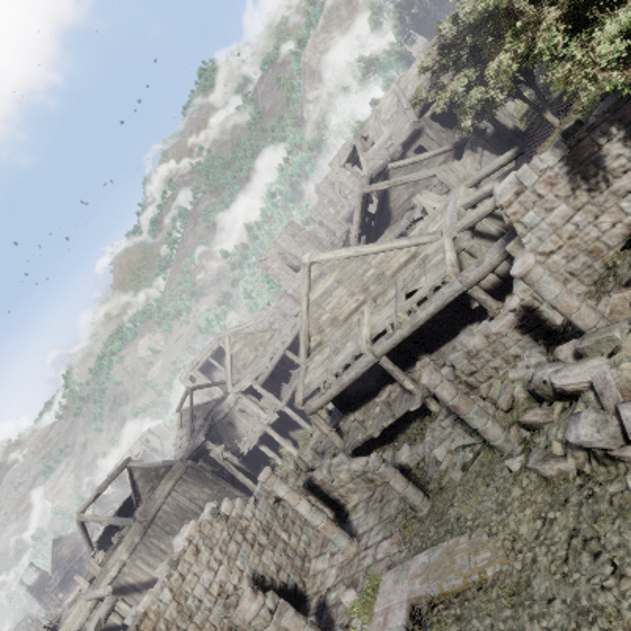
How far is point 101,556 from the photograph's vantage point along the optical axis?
90.0 feet

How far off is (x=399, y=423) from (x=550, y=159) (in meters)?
13.0

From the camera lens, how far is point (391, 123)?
35954mm

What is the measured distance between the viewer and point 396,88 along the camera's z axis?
1435 inches

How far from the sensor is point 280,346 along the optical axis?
38906 mm

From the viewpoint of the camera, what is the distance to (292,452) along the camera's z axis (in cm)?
3371

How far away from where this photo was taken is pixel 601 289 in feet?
42.9

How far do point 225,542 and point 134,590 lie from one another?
39.9ft

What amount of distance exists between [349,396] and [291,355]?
53.6 feet

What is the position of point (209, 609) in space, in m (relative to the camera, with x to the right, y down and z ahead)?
(-3.34, 9.14, 15.16)

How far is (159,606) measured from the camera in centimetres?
1431

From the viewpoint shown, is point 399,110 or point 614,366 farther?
point 399,110

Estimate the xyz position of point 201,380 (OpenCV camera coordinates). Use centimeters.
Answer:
(-1431, 811, 6075)

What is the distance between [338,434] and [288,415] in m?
16.7

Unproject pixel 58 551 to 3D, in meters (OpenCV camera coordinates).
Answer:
(-35.12, 32.29, 64.29)

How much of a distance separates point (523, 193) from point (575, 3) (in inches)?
156

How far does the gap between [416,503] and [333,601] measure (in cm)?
429

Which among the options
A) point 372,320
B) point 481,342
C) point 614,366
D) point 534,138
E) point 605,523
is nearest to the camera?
point 605,523

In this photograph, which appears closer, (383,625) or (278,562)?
(383,625)

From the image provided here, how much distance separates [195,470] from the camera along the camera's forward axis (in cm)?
3115

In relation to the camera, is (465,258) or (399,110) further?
(399,110)

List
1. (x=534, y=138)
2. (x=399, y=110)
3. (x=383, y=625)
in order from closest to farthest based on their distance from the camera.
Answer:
(x=383, y=625) → (x=534, y=138) → (x=399, y=110)

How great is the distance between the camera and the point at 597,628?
28.0 ft
